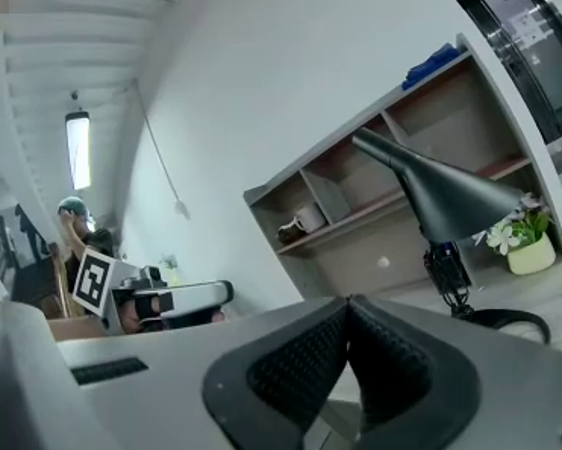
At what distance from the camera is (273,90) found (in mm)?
841

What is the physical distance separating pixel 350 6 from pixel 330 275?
3.349 feet

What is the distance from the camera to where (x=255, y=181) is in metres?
1.099

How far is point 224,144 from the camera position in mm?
1163

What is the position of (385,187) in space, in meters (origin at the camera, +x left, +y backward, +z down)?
(-0.328, -0.667, -0.116)

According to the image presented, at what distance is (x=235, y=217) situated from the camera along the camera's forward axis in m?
1.327

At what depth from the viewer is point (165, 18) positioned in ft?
4.115

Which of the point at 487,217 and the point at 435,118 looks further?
the point at 435,118

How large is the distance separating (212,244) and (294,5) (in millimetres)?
1451

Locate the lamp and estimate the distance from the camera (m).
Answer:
(455, 199), 0.235 m

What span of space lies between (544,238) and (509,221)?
10.9 cm

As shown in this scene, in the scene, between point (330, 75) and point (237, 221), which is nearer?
point (330, 75)

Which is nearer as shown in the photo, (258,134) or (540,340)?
(540,340)

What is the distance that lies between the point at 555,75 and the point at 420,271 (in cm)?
337.8

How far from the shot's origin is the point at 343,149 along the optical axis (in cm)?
68.9

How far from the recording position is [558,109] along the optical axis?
121.7 cm

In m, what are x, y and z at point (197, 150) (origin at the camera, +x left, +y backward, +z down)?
(0.513, -1.361, -0.424)

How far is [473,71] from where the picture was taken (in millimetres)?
349
